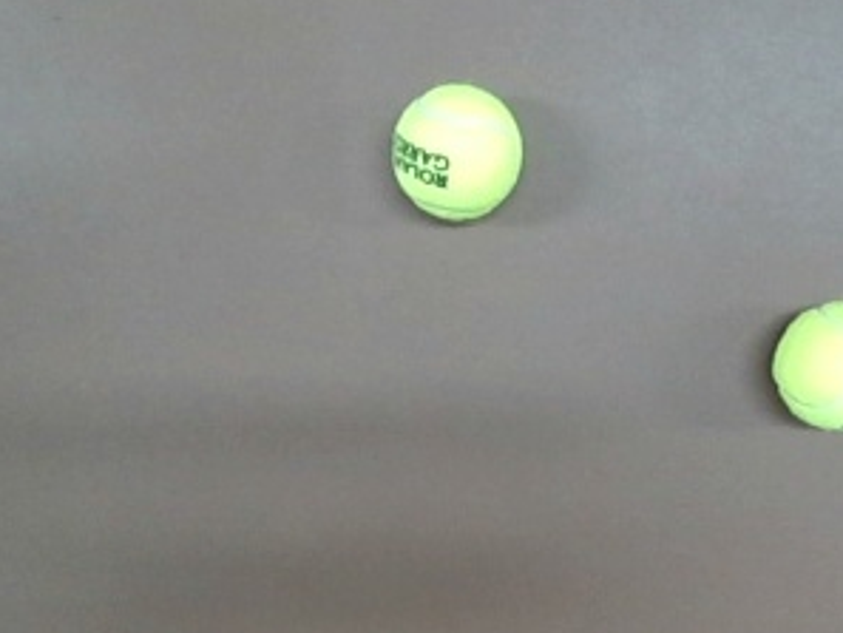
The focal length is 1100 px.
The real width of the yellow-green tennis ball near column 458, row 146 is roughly 6.5 centimeters.
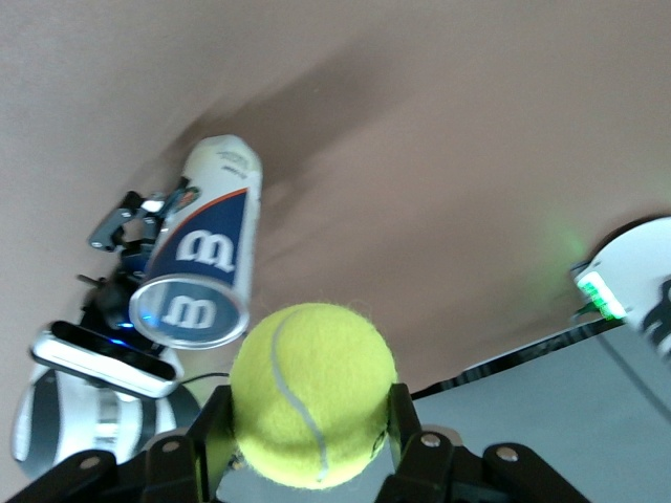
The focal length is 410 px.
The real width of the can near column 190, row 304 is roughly 7.5 centimeters.
